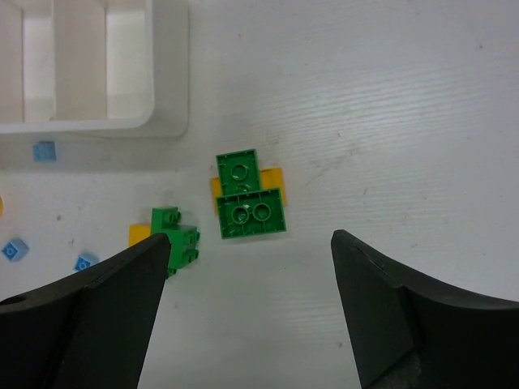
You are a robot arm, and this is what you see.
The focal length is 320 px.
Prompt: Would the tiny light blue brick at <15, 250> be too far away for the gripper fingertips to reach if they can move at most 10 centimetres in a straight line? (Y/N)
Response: Y.

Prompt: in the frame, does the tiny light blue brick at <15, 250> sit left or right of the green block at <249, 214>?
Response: Left.

